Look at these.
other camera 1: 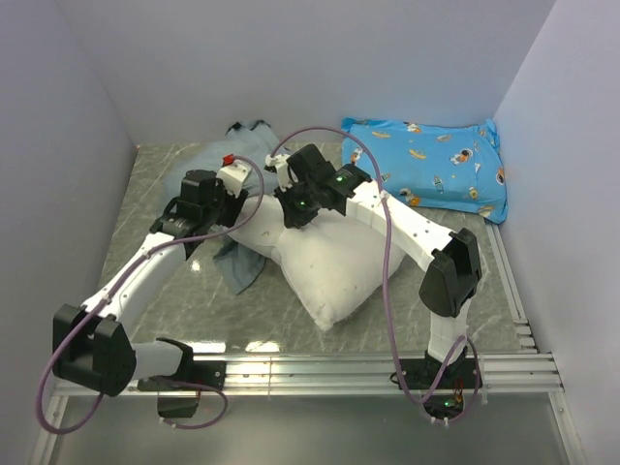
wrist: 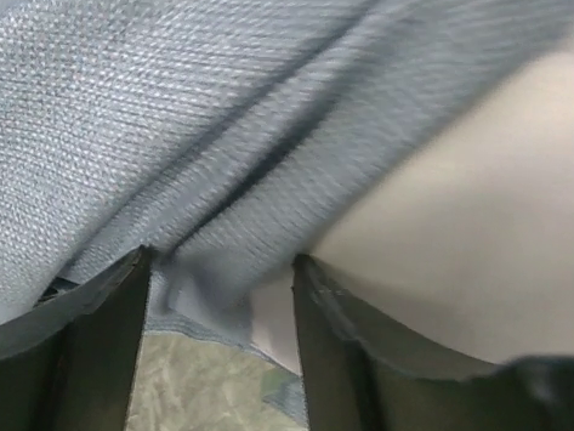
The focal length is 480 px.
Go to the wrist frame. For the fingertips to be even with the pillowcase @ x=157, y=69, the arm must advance 3.2cm.
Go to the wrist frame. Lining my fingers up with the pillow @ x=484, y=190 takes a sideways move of 6.6cm right.
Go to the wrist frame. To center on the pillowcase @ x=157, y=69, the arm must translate left.
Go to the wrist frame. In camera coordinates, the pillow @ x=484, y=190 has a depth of 11.5cm.
